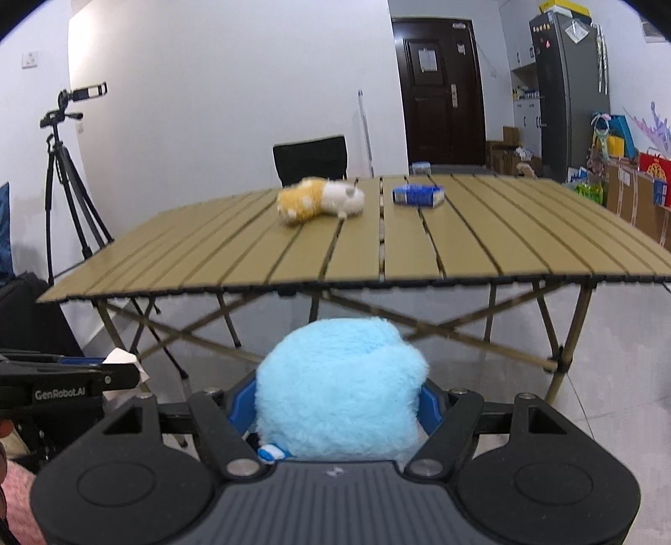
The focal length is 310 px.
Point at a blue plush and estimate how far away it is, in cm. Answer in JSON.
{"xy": [339, 385], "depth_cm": 10.7}
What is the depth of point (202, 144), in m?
1.800
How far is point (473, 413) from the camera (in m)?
0.079
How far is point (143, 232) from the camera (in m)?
0.676
